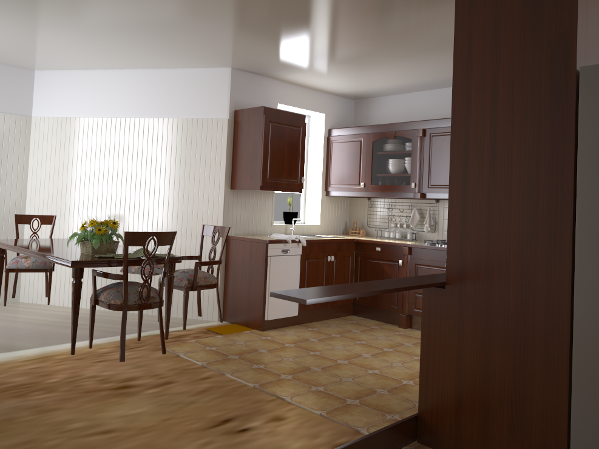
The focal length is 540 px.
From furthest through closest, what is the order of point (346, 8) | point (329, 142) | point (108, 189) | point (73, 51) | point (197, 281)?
1. point (329, 142)
2. point (108, 189)
3. point (73, 51)
4. point (197, 281)
5. point (346, 8)

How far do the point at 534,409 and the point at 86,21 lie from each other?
3.84m

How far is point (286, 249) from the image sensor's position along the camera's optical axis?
4977mm

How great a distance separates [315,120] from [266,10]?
8.87 ft

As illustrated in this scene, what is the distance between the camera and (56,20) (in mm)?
3954

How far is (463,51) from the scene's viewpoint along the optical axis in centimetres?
251

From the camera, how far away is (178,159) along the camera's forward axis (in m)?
5.27

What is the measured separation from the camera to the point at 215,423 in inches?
112

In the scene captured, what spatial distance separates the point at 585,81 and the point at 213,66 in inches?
146

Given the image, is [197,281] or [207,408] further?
[197,281]

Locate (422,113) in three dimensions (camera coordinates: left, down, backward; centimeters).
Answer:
(-134, -121, -578)

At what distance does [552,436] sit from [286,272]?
3.01 metres

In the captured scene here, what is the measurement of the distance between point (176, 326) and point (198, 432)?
2275mm

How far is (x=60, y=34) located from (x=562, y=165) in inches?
155

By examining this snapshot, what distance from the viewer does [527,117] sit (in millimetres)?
2299

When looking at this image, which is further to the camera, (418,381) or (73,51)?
(73,51)

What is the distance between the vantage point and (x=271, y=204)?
5605 millimetres

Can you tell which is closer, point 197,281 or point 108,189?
point 197,281

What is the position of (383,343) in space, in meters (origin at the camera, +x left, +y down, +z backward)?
(-0.71, 1.00, -4.63)

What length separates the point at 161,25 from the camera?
156 inches

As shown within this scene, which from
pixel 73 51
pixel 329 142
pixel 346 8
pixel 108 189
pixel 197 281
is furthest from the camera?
pixel 329 142

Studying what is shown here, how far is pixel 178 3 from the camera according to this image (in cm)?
350

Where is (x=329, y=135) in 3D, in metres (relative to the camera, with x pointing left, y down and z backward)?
(-0.35, -1.03, -6.14)
